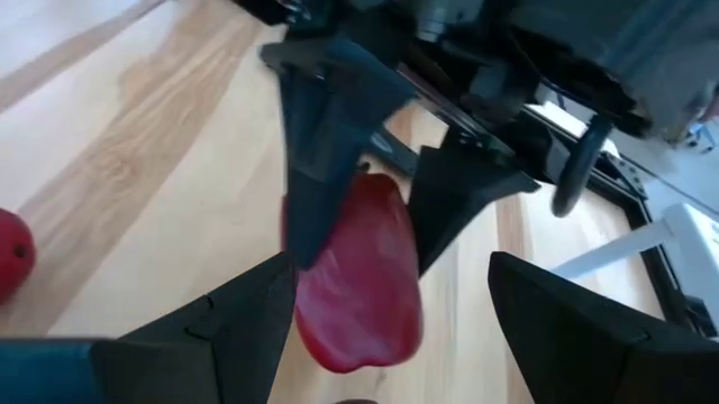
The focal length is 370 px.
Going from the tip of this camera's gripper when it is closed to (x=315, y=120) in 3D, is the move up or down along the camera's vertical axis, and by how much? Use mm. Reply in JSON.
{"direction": "up", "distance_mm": 46}

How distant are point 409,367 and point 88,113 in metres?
0.25

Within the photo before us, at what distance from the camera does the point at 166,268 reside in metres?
0.20

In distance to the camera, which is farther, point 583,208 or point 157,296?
point 583,208

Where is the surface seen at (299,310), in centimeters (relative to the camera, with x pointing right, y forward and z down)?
(-2.3, 14.1, 4.1)

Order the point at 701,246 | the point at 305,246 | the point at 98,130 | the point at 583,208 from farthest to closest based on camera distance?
the point at 583,208 → the point at 98,130 → the point at 701,246 → the point at 305,246

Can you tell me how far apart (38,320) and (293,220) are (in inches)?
5.17

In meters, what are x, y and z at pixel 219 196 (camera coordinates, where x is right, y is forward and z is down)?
(-0.090, 0.234, -0.005)

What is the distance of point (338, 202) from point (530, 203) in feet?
1.08

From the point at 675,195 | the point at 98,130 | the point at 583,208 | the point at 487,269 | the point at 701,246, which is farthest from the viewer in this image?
the point at 675,195

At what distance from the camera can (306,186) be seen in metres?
0.12

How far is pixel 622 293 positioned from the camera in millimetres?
380

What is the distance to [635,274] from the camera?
413 millimetres

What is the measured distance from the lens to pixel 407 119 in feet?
1.24

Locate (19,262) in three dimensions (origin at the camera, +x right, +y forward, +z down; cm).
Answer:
(-13.6, 14.5, 2.3)

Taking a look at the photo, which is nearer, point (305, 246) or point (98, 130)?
point (305, 246)

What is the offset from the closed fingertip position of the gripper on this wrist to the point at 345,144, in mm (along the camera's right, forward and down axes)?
(-15, 6, -37)

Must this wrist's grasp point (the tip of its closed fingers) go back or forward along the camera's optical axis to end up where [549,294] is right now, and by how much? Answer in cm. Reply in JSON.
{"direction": "back", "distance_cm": 3.2}

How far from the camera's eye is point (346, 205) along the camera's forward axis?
13.7 cm

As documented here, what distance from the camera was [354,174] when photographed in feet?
0.40

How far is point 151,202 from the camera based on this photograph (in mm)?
212

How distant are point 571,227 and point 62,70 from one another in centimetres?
47.3

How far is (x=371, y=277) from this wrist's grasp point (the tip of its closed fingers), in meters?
0.03

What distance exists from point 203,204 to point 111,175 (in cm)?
5.2

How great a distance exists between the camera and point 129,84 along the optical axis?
9.83 inches

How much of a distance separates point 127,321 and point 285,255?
12.5 centimetres

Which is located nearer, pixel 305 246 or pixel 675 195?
pixel 305 246
